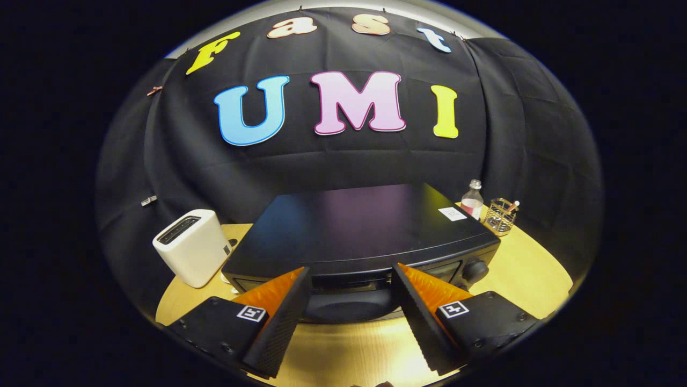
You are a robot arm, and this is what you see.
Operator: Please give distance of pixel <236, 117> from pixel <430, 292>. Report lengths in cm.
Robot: 76.7 centimetres
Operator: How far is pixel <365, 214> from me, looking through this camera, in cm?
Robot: 24.7 centimetres
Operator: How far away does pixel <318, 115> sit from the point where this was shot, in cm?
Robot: 57.9 centimetres
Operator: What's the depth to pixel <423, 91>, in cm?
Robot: 59.8 centimetres
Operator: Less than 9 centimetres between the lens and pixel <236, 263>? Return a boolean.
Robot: false
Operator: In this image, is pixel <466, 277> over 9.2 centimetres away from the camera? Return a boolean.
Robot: true
